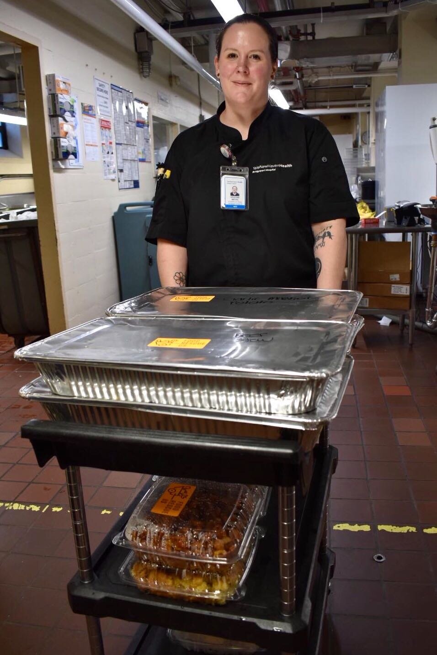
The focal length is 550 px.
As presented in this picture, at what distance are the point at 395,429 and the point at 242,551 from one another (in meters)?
2.01

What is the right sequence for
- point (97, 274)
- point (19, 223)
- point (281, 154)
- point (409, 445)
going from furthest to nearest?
point (97, 274) → point (19, 223) → point (409, 445) → point (281, 154)

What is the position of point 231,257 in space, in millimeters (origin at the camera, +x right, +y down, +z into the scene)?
(35, -189, 1481)

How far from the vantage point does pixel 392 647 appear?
146 centimetres

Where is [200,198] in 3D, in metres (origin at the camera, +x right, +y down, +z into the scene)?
(-0.05, -0.35, 1.50)

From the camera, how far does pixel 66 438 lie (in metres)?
0.86

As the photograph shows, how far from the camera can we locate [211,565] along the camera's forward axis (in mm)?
927

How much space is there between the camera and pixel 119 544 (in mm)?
1022

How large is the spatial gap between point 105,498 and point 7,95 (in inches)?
349

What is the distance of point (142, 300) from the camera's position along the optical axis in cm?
118

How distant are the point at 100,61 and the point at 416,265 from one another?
10.6 ft

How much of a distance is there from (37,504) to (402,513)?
1.43m

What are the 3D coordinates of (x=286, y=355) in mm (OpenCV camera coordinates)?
(98, 41, 788)

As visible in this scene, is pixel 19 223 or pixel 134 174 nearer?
pixel 19 223

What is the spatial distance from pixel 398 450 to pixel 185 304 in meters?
1.80

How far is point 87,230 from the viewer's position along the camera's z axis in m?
4.61

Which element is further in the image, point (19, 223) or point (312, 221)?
point (19, 223)

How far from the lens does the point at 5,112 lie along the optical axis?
6.58 meters

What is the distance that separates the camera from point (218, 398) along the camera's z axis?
2.57 feet

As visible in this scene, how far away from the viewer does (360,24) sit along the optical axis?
795 cm

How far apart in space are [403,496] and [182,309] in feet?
4.98

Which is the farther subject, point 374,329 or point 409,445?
point 374,329

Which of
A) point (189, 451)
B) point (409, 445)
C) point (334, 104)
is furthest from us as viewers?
point (334, 104)
